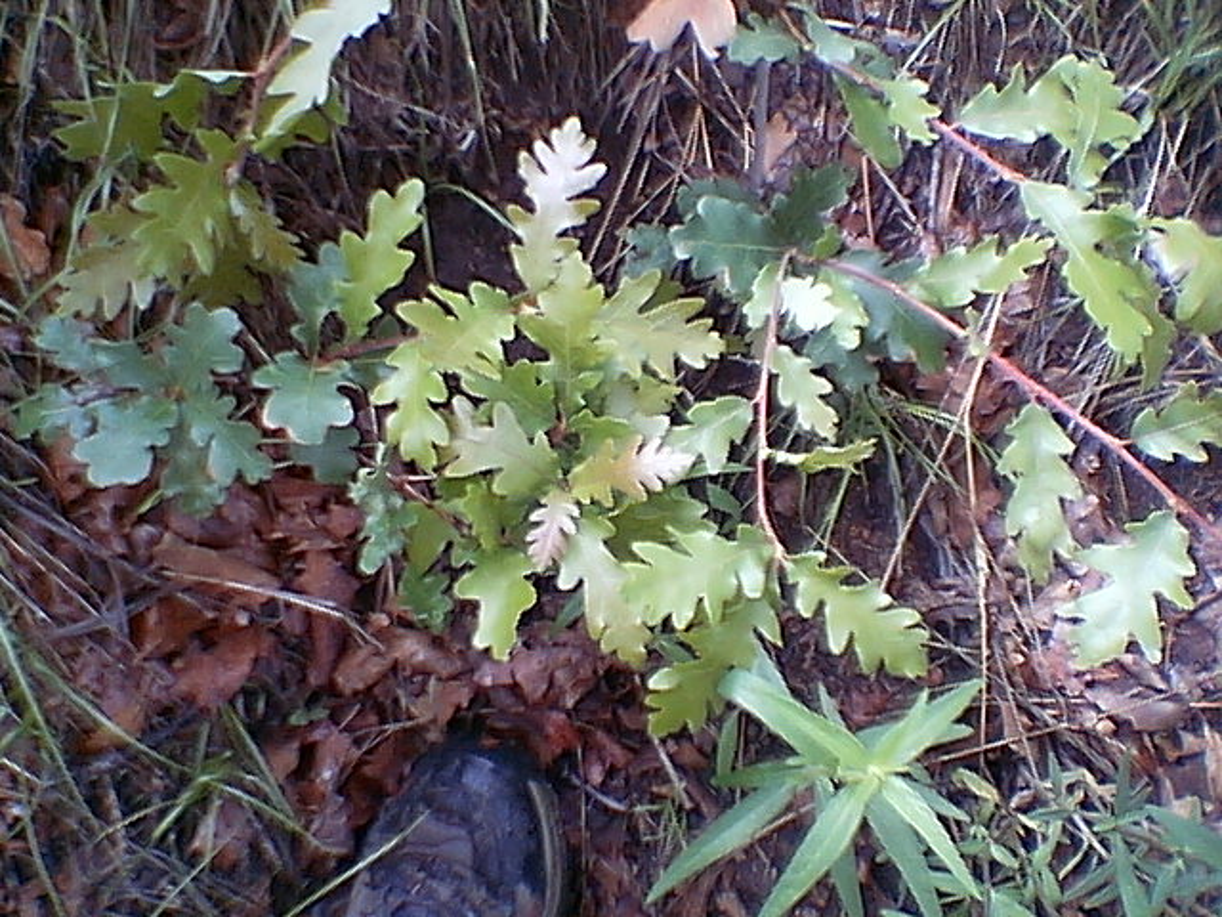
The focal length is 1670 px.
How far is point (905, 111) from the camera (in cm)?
78.9
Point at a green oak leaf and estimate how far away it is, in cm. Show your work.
Location: (1096, 268)
Opposite edges: (1043, 182), (1144, 352)
Apparent size = √((1144 - 1043)² + (352 - 182)²) = 198 px
Real size ≈ 9.1 cm
Depth = focal length × real size / apparent size = 1670 × 9.1 / 198 = 76.8 cm
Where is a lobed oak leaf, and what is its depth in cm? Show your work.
Location: (1039, 490)
Opposite edges: (1033, 405), (1043, 581)
Apparent size = √((1043 - 1033)² + (581 - 405)²) = 176 px
Real size ≈ 8.3 cm
Depth = focal length × real size / apparent size = 1670 × 8.3 / 176 = 78.8 cm
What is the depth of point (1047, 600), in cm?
93.7
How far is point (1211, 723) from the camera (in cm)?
91.5
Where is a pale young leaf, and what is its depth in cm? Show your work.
Location: (552, 201)
Opposite edges: (531, 291), (573, 117)
Apparent size = √((573 - 531)² + (291 - 117)²) = 179 px
Real size ≈ 8.3 cm
Depth = focal length × real size / apparent size = 1670 × 8.3 / 179 = 77.4 cm
